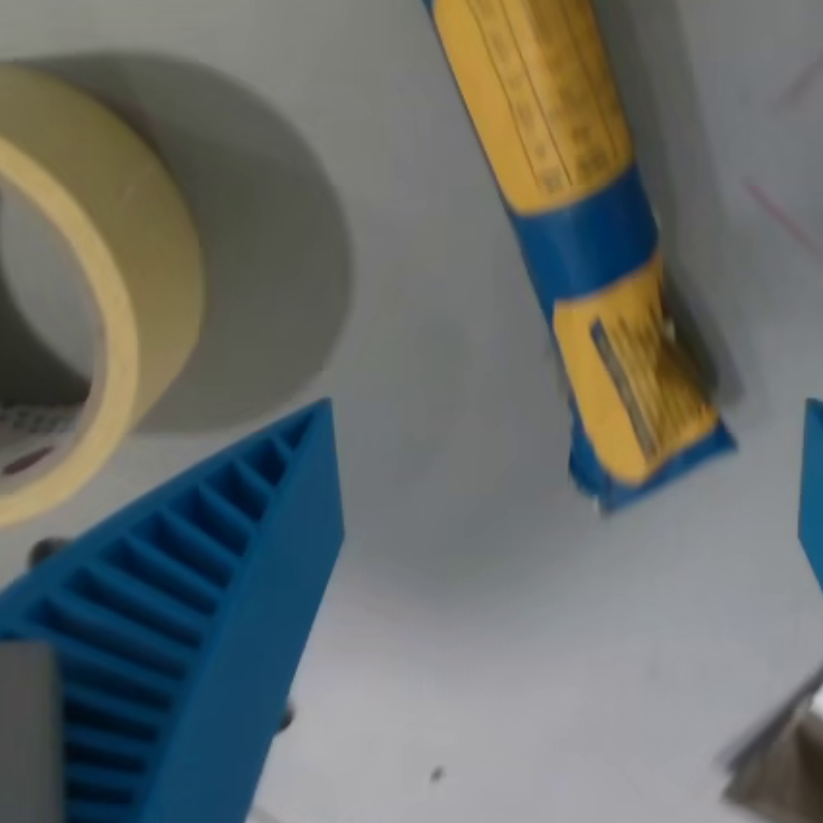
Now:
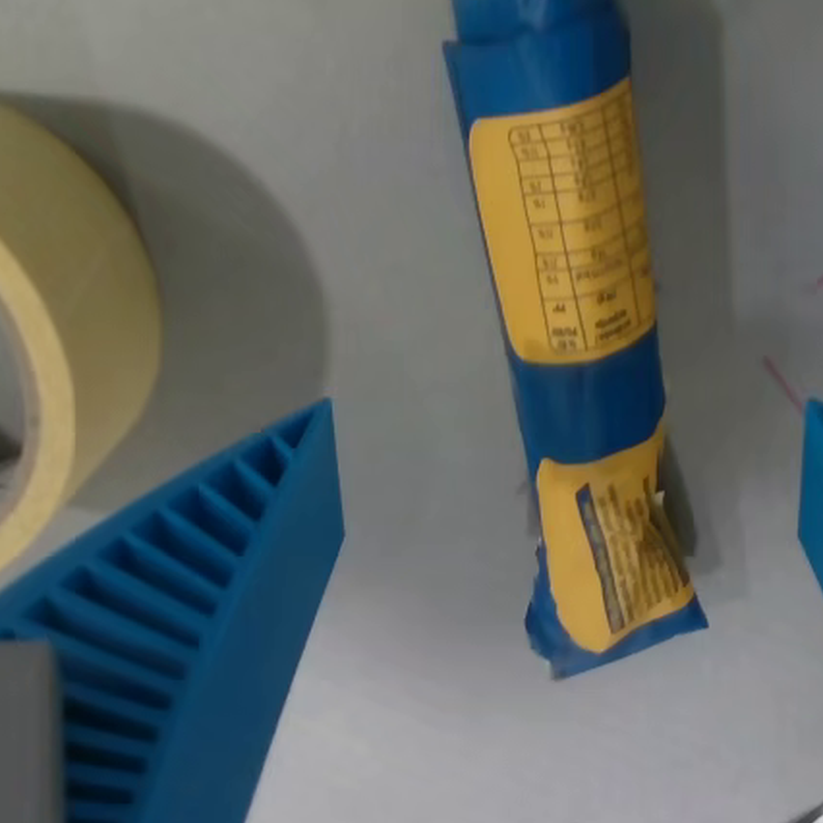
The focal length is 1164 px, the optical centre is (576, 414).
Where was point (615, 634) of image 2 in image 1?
[649, 461]
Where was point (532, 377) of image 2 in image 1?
[529, 223]
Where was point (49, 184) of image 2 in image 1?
[77, 126]
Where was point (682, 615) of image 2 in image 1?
[711, 437]
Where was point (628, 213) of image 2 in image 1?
[586, 50]
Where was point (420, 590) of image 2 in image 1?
[473, 462]
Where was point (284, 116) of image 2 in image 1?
[272, 34]
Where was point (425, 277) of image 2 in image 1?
[424, 162]
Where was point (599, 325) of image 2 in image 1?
[578, 161]
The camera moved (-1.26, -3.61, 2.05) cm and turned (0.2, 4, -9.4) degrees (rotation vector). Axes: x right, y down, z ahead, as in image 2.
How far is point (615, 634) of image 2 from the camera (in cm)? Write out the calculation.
In image 1: (649, 461)
Lens distortion: small
Corrected for the turn = (649, 461) rotated by (-0.2, -4, 9.4) degrees = (559, 470)
Parallax in y = 470 - 634 = -164 px
Pixels from centre = 470 - 414 = 56 px
Depth = (focal length * move down - pixels from centre * move ahead) / parallax = (1164 * (-3.61) - 56 * 2.05) / (-164) = (-4202.04 - 114.8) / (-164) = -4316.84 / (-164) = 26.3 cm
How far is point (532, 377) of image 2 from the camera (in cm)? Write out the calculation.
In image 1: (529, 223)
Lens distortion: small
Corrected for the turn = (529, 223) rotated by (-0.2, -4, 9.4) degrees = (479, 215)
Parallax in y = 215 - 377 = -162 px
Pixels from centre = 215 - 414 = -199 px
Depth = (focal length * move down - pixels from centre * move ahead) / parallax = (1164 * (-3.61) - (-199) * 2.05) / (-162) = (-4202.04 - (-407.95)) / (-162) = -3794.09 / (-162) = 23.4 cm
